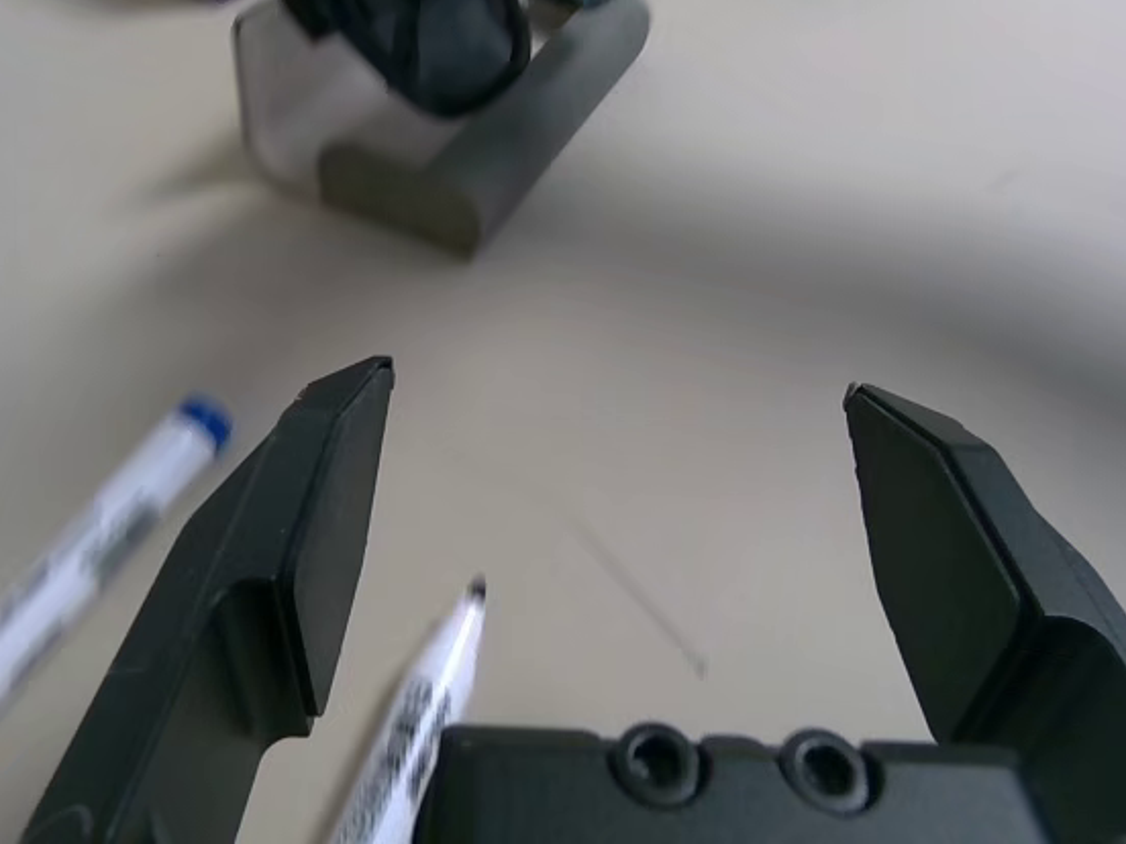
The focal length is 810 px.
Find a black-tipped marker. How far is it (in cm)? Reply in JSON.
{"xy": [419, 710], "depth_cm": 16.2}
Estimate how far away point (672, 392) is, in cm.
23.4
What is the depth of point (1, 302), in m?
0.232
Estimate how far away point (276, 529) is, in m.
0.083
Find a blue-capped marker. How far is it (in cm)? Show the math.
Pixel: (52, 579)
Edge pixels: (25, 579), (74, 622)
Size in pixels = √((74 − 25)² + (622 − 579)²) = 65 px
Actual size ≈ 1.3 cm
Distance from the camera = focal length × actual size / size in pixels = 810 × 1.3 / 65 = 16.2 cm
